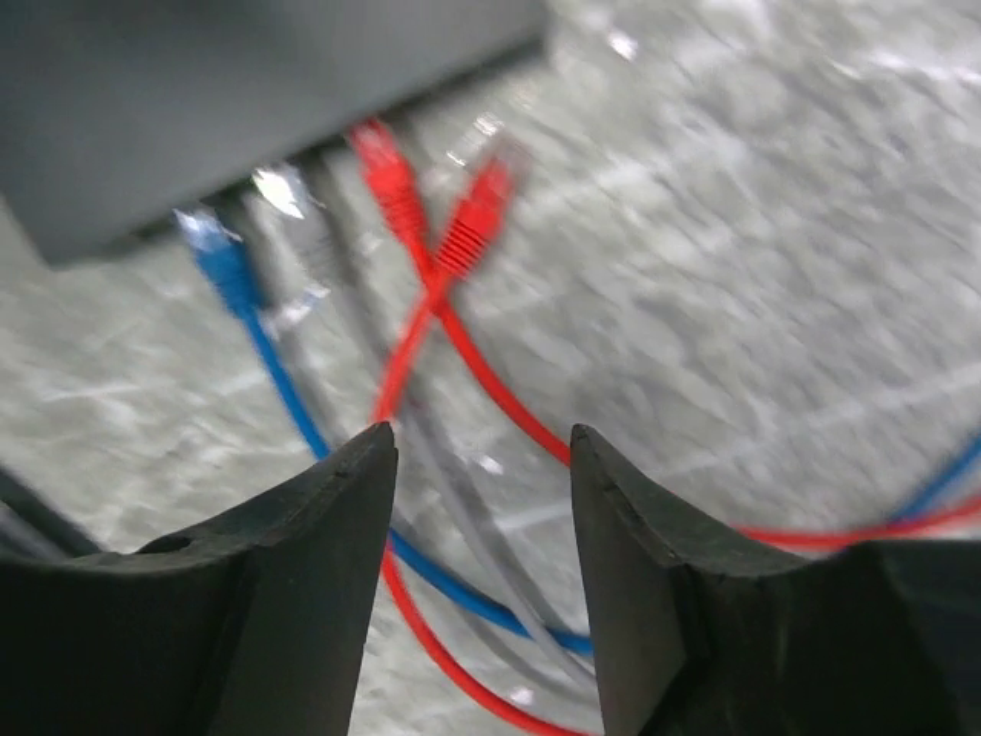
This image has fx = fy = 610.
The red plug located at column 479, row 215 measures 1.4 centimeters across.
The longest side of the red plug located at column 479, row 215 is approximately 4.6 centimeters.
